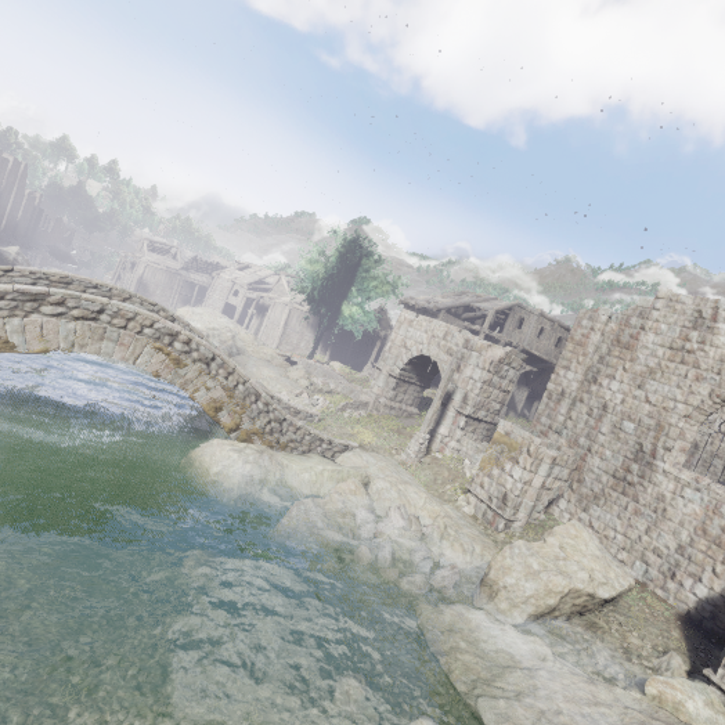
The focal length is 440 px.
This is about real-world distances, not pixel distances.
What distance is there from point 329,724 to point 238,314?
50837 millimetres

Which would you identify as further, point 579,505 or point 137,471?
point 579,505

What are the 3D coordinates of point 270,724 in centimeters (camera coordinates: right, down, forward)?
(-156, 623, 754)

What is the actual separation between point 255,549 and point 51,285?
1127 centimetres

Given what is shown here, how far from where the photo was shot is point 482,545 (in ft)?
47.2

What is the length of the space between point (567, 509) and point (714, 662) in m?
6.08

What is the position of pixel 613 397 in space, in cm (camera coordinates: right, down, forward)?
(956, 137, 1617)

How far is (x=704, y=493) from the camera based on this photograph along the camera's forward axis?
42.9 feet

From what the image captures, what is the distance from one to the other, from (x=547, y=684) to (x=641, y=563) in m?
7.28

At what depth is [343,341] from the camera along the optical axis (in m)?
51.7

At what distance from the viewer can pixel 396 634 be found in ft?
33.8

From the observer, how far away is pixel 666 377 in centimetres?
1492

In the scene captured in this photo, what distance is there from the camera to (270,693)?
26.6 feet

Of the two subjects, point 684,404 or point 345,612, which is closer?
point 345,612

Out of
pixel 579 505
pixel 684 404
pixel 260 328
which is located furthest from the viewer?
pixel 260 328

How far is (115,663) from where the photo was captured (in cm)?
795

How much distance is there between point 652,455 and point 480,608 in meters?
8.36

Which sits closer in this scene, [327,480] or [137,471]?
[137,471]

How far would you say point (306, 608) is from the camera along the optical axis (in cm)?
1057

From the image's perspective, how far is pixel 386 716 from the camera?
26.8ft

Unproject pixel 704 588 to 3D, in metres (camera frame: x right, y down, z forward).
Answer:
(10.22, 6.76, 12.35)

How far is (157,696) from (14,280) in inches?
537

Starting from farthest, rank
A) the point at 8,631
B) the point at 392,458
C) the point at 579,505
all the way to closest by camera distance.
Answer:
the point at 392,458
the point at 579,505
the point at 8,631
